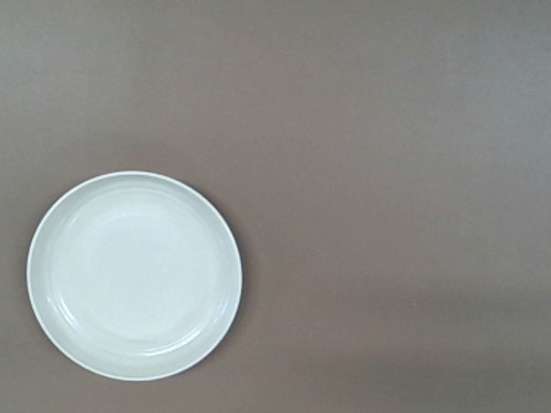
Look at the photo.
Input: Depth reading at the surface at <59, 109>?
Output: 20.4 inches.
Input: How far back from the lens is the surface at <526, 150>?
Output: 21.9 inches.
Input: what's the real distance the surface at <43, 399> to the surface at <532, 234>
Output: 20.0 inches.
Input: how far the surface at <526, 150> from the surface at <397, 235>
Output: 5.7 inches.
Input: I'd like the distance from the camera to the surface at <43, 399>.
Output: 21.3 inches.
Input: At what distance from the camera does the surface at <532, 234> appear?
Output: 22.2 inches.
